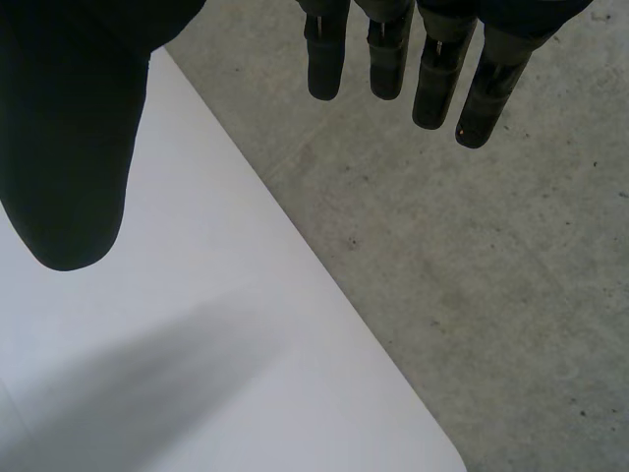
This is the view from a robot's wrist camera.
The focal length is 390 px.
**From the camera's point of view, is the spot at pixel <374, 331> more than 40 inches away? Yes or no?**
no

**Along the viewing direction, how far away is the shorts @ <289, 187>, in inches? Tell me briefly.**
I'd need a view that shows the shorts, and this one doesn't.

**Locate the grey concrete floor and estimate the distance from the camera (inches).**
<490, 265>, 24.8 inches

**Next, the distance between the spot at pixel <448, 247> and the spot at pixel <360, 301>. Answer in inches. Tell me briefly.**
roughly 7.5 inches

